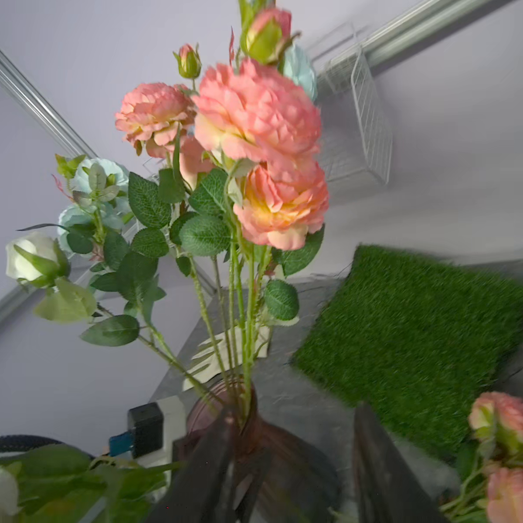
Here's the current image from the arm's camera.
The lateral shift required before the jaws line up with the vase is 0.011 m right.
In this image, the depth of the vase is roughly 0.377 m.
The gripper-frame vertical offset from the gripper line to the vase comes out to 0.325 m down.
